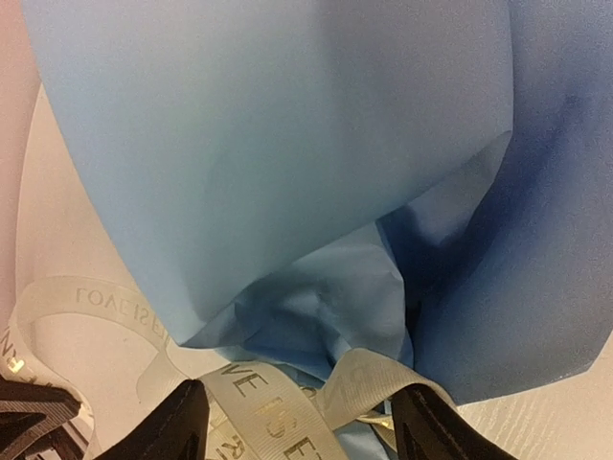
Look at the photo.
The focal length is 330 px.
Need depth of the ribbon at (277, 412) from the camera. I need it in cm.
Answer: roughly 8.8 centimeters
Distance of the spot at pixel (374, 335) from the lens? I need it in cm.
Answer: roughly 10.2 centimeters
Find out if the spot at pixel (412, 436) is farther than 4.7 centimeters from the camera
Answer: yes
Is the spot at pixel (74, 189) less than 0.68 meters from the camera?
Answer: yes
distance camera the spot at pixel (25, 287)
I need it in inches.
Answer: roughly 14.8 inches
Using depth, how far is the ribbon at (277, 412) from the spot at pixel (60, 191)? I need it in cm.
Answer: roughly 35.4 centimeters
